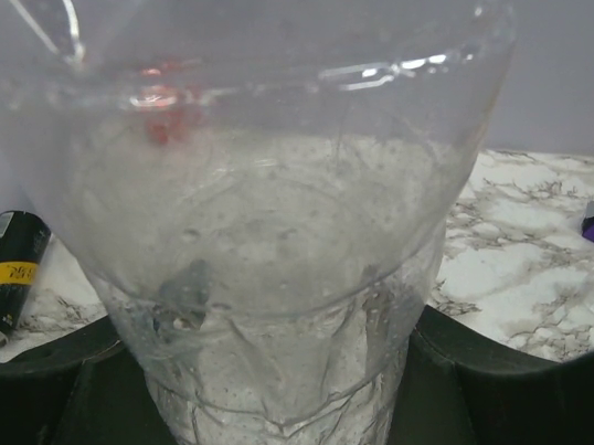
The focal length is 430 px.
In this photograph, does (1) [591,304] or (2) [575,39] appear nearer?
(1) [591,304]

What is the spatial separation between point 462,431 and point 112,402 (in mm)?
58

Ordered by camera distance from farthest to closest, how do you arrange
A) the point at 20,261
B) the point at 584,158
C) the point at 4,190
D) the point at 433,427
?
the point at 584,158 → the point at 4,190 → the point at 20,261 → the point at 433,427

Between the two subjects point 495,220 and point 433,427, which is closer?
point 433,427

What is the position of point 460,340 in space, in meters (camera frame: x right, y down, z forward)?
(0.031, 0.022, 0.081)

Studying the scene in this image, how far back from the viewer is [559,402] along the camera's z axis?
4.0 centimetres

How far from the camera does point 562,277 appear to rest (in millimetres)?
601

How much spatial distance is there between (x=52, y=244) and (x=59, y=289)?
0.068 metres

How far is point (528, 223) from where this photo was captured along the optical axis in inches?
26.10

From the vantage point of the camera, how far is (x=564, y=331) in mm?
543

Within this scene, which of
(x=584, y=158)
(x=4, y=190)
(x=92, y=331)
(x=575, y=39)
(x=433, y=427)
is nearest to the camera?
(x=433, y=427)

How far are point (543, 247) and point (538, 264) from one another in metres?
0.038

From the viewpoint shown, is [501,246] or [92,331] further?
[501,246]

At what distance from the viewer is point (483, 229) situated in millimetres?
643

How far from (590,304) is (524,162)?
287 millimetres

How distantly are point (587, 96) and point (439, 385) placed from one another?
2.692 ft

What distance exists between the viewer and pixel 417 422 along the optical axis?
81mm

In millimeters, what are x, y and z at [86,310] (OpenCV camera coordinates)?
(-234, 98, 482)

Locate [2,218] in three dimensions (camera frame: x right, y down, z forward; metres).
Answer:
(-0.332, -0.005, 0.488)

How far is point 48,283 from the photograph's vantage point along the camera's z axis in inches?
19.63

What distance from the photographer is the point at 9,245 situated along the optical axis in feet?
1.514

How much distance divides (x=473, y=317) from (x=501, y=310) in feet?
0.146

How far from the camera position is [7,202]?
530 millimetres
